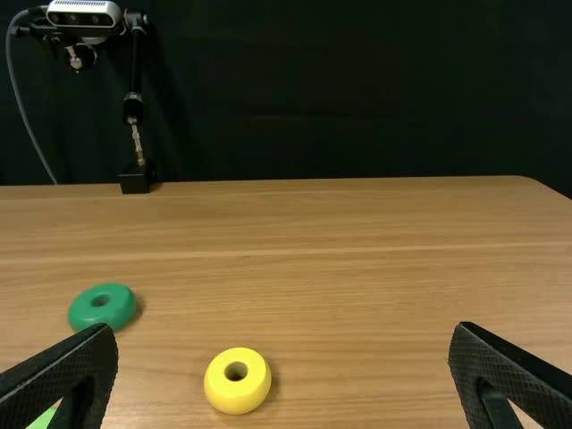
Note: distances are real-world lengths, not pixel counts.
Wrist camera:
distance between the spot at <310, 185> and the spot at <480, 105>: 38.6cm
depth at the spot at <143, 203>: 55.2cm
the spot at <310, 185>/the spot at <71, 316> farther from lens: the spot at <310, 185>
